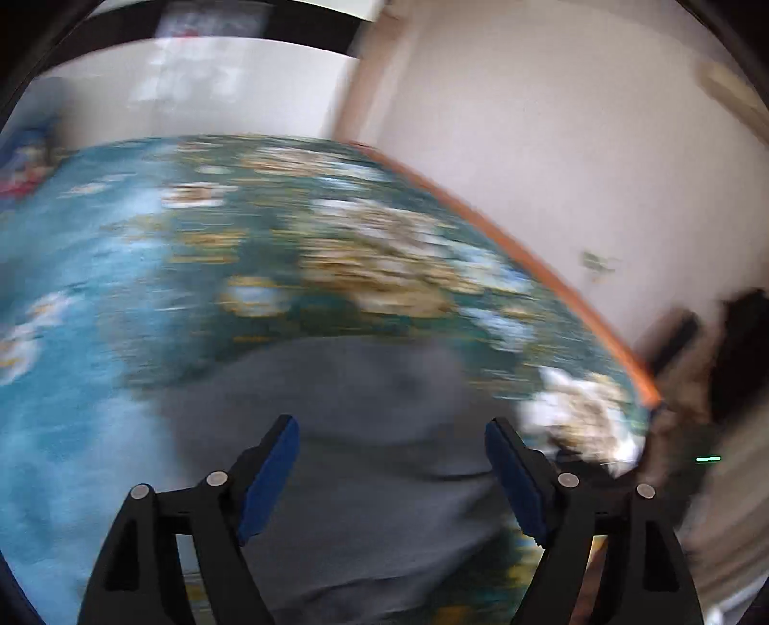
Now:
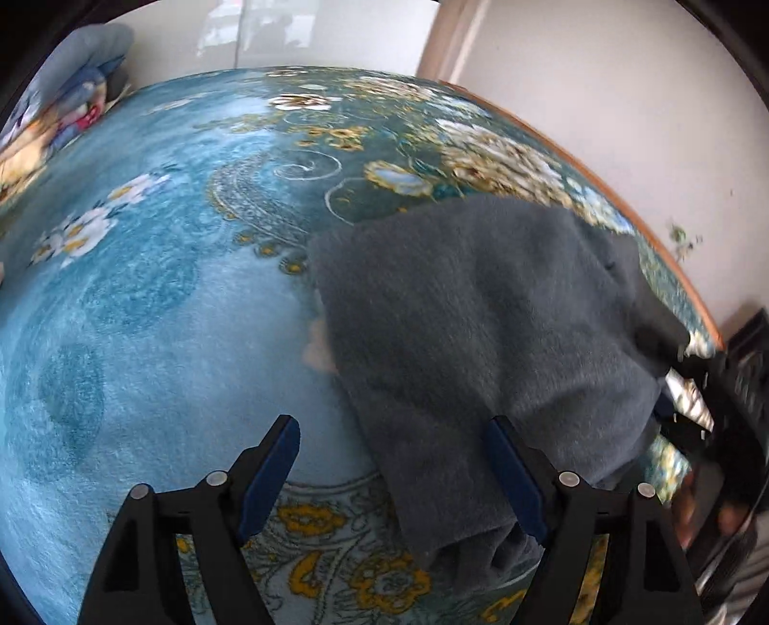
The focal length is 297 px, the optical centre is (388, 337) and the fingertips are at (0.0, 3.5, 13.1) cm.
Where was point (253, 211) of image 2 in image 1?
[130, 350]
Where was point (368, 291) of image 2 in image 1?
[203, 437]
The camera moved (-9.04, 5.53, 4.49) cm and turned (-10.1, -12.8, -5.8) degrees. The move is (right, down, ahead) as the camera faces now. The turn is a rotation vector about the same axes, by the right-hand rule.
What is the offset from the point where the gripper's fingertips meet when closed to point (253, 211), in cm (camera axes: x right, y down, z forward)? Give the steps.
In image 1: (130, 350)
Lens distortion: too large to triangulate
Estimated depth ≈ 22.0 cm
Right of the camera ≈ -11.7 cm
Down from the camera ≈ -10.9 cm
From the fingertips = (right, down, depth) - fingertips = (-11.7, -10.9, 22.0) - (0.0, 3.5, 13.1) = (-11.7, -14.4, 8.9) cm
Between the fingers? no
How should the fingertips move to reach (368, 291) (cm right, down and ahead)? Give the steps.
In image 1: (203, 437)
Lens distortion: too large to triangulate
Estimated depth ≈ 15.1 cm
Right of the camera = (x - centre x) · depth / focal length = (368 - 388) · 15.1 / 297 = -1.0 cm
Down from the camera = (y - centre y) · depth / focal length = (291 - 337) · 15.1 / 297 = -2.3 cm
From the fingertips = (right, down, depth) - fingertips = (-1.0, -2.3, 15.1) - (0.0, 3.5, 13.1) = (-1.0, -5.8, 2.0) cm
Between the fingers? no
